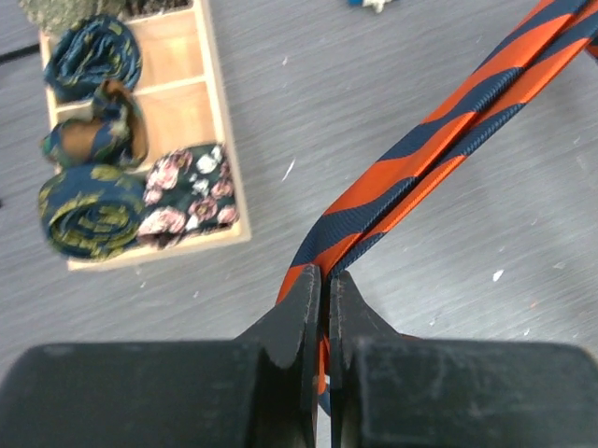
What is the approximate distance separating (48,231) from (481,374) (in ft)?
1.193

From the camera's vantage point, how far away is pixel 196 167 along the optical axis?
1.145ft

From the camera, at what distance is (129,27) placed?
393 millimetres

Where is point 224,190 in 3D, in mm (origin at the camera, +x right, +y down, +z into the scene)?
(-62, -28, 345)

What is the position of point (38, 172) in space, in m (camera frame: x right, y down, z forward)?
(-0.276, -0.055, 0.448)

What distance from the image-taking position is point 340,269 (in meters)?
0.128

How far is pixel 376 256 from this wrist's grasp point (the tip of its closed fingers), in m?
0.270

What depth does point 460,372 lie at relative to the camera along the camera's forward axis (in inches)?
1.24

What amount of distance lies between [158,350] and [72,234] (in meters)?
0.353

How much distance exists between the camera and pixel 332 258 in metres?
0.129

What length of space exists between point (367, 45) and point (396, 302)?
0.281 metres

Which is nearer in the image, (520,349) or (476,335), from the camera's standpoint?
(520,349)

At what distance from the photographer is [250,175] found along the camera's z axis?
1.412 ft

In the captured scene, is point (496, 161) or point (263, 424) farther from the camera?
point (496, 161)

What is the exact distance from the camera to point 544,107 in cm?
41.6

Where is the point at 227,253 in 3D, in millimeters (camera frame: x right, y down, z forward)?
(-72, 30, 421)

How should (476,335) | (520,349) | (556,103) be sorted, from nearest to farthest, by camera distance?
(520,349)
(476,335)
(556,103)

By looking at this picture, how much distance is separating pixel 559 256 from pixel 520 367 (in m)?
0.442

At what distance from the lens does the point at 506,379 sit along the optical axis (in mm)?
31

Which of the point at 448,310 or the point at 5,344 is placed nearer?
the point at 448,310

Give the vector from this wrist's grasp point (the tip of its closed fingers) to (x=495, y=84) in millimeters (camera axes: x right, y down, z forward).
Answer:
(47, -59, -38)

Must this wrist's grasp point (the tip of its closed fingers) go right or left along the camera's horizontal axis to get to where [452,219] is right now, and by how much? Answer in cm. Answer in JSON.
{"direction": "right", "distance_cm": 15.1}

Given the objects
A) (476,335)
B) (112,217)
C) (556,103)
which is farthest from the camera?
(556,103)

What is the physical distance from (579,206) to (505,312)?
0.451 ft

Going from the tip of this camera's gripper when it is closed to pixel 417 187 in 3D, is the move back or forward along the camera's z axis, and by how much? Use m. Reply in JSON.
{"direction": "back", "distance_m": 0.031}

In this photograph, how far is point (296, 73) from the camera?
0.442 metres

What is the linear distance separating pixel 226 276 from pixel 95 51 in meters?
0.243
